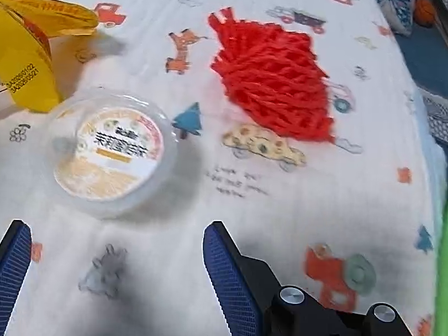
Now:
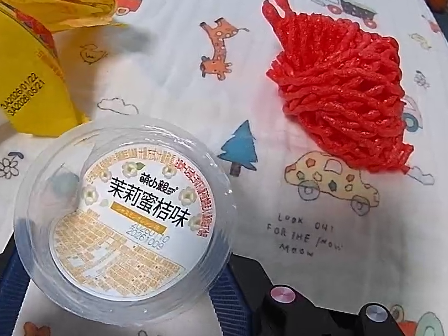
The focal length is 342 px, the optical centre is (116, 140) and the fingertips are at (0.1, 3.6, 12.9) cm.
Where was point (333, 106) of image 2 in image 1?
[253, 84]
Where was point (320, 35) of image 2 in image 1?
[246, 34]
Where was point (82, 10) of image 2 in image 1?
[76, 23]
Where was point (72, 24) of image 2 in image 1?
[65, 32]
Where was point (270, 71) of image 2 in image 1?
[213, 64]
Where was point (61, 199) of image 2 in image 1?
[59, 153]
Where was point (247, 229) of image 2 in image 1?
[190, 175]
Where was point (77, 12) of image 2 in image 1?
[72, 24]
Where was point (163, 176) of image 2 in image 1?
[130, 128]
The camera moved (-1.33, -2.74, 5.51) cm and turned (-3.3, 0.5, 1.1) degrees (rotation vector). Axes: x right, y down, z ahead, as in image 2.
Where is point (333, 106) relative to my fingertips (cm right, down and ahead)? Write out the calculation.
Match in image 1: (253, 84)
Lens distortion: too large to triangulate
Estimated depth ~ 11.3 cm
Right of the camera ~ 8.4 cm
Down from the camera ~ -1.3 cm
Offset = (right, down, depth) - fingertips = (8.4, -1.3, 11.3) - (0.1, 3.6, 12.9) = (8.3, -4.9, -1.6) cm
Between the fingers? no
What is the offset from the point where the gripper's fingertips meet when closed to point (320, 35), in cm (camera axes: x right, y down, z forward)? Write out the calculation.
Match in image 1: (246, 34)
Lens distortion: too large to triangulate
Estimated depth ~ 11.6 cm
Right of the camera ~ 8.3 cm
Down from the camera ~ -4.3 cm
Offset = (right, down, depth) - fingertips = (8.3, -4.3, 11.6) - (0.1, 3.6, 12.9) = (8.2, -7.9, -1.3) cm
Between the fingers? no
